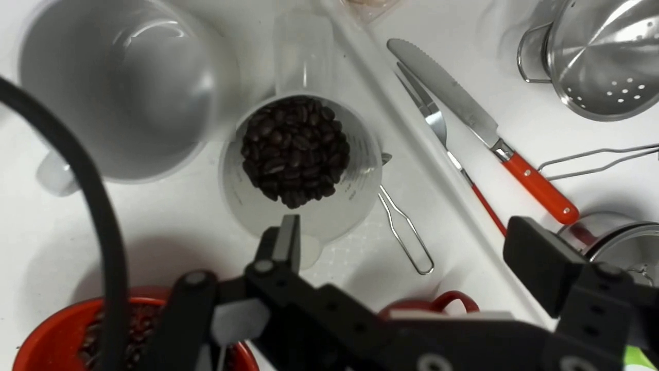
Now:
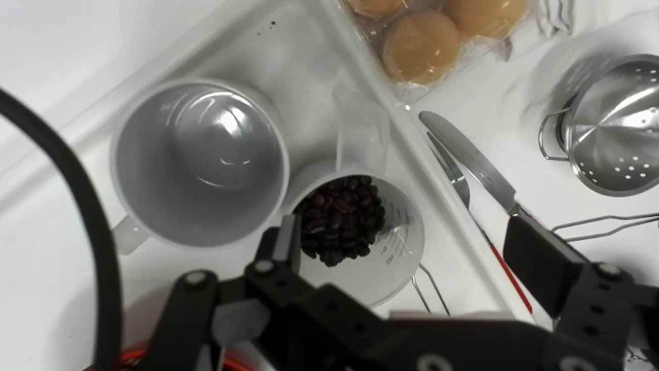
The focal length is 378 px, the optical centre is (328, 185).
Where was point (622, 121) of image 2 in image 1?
[614, 38]
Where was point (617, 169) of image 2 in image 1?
[609, 93]
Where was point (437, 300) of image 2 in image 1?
[417, 246]
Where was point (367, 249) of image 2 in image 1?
[332, 188]
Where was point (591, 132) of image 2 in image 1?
[581, 54]
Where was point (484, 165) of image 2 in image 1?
[462, 99]
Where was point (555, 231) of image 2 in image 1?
[543, 169]
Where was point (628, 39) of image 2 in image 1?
out of view
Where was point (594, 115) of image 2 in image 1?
[583, 34]
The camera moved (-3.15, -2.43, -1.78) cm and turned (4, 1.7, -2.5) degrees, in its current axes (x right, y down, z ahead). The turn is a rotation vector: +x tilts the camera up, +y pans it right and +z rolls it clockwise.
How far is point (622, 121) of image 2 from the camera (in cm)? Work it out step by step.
In image 1: (614, 38)
Lens distortion: small
With the camera's turn undone = (614, 38) rotated by (-4, -1.7, 2.5) degrees = (596, 82)
Parallax in y = 82 - 121 = -39 px
Pixels from centre = 82 - 185 = -103 px
Depth = (focal length * move down - pixels from centre * move ahead) / parallax = (378 * (-2.43) - (-103) * (-1.78)) / (-39) = (-918.54 - 183.34) / (-39) = -1101.88 / (-39) = 28.3 cm
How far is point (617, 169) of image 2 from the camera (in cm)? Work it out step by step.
In image 1: (609, 93)
Lens distortion: small
With the camera's turn undone = (609, 93) rotated by (-4, -1.7, 2.5) degrees = (591, 134)
Parallax in y = 134 - 169 = -35 px
Pixels from centre = 134 - 185 = -51 px
Depth = (focal length * move down - pixels from centre * move ahead) / parallax = (378 * (-2.43) - (-51) * (-1.78)) / (-35) = (-918.54 - 90.78) / (-35) = -1009.32 / (-35) = 28.8 cm
